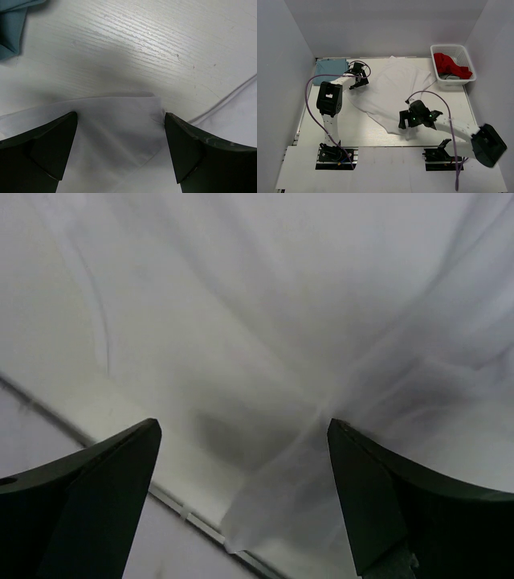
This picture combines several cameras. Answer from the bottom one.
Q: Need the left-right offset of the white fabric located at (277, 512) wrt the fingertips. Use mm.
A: right: 19
